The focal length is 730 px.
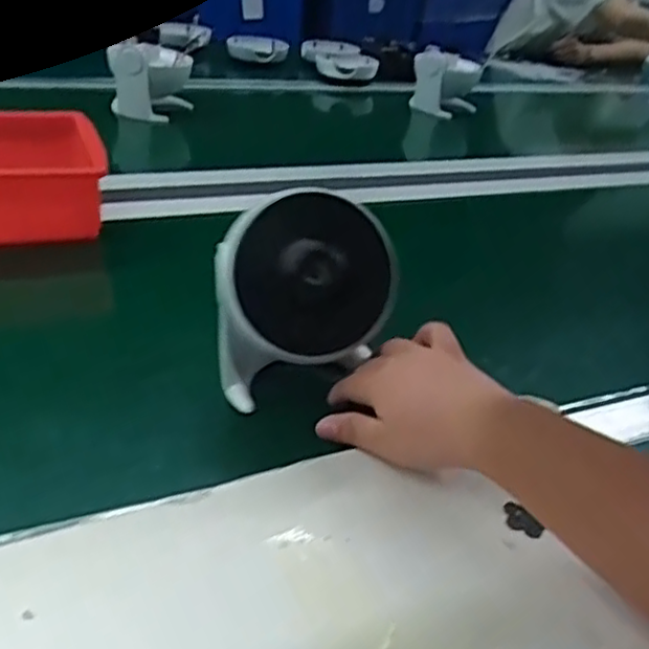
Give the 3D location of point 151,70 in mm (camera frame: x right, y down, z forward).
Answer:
(-243, -356, 1021)

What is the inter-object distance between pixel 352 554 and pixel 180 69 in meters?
0.863

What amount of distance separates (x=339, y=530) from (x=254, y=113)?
116.4 centimetres

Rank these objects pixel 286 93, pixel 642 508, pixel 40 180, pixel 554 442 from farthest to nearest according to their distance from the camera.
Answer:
pixel 286 93 → pixel 40 180 → pixel 554 442 → pixel 642 508

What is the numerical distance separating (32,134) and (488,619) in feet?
2.105

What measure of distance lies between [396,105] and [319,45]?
29.7cm

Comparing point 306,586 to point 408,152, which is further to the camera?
point 408,152

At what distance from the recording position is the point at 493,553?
385 mm

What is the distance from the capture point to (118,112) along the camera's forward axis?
3.433ft

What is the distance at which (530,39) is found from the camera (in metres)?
1.811

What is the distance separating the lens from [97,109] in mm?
1055

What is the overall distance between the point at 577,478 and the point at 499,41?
1863 mm

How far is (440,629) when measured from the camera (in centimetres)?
32.5

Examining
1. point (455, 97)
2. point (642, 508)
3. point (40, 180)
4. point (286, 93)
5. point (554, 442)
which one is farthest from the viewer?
point (286, 93)

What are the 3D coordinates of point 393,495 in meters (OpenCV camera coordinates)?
(0.039, 0.098, 0.415)

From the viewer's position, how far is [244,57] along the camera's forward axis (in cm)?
137.1

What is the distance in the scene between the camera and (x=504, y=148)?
2015 mm

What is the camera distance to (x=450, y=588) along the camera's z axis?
1.142ft

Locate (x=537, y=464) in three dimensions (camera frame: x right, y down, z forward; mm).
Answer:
(110, 72, 375)

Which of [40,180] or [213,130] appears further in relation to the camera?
[213,130]

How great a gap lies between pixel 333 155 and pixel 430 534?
3.705ft

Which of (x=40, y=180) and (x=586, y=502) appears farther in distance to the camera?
(x=40, y=180)

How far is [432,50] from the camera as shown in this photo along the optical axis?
1.227m
